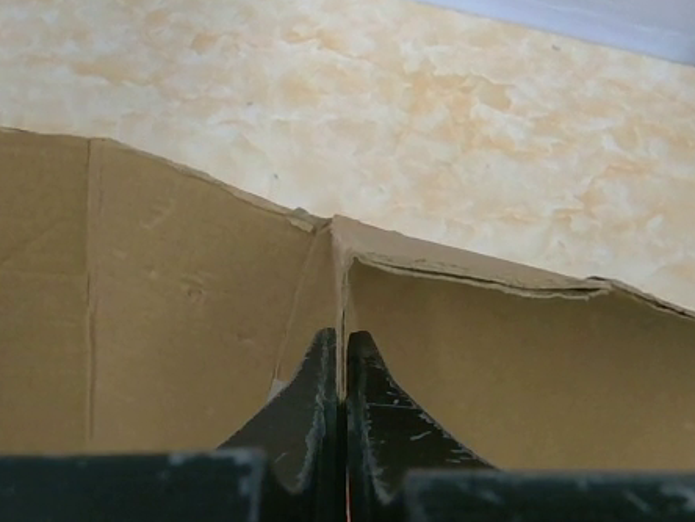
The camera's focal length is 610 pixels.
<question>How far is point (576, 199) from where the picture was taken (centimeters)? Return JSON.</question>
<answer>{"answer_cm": 39.6}</answer>
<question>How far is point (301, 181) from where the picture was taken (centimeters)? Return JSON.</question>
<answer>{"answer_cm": 36.7}</answer>
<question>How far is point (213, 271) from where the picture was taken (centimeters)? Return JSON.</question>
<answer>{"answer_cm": 17.4}</answer>
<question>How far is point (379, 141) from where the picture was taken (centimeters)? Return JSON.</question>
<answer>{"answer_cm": 39.3}</answer>
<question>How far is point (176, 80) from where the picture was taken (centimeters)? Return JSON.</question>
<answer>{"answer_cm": 39.0}</answer>
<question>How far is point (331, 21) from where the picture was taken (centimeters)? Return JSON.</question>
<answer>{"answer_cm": 44.0}</answer>
